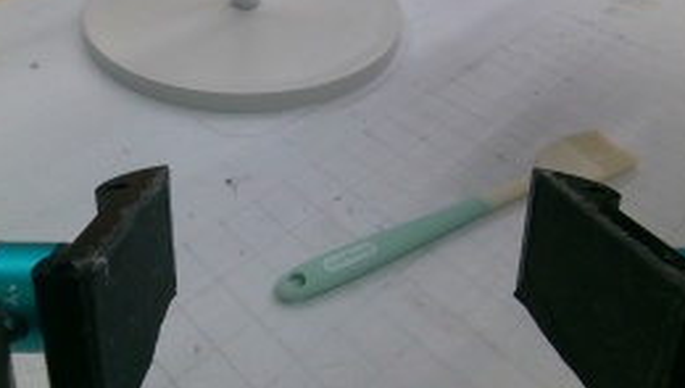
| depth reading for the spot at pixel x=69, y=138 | 11.1 inches |
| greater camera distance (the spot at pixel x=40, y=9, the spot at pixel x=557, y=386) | The spot at pixel x=40, y=9 |
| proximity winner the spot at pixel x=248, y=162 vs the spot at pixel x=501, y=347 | The spot at pixel x=501, y=347 |
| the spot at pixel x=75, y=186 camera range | 10.2 inches |
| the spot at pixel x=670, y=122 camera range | 13.5 inches |
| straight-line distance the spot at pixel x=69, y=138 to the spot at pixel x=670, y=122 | 13.1 inches |
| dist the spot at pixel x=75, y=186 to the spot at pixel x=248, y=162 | 3.3 inches |
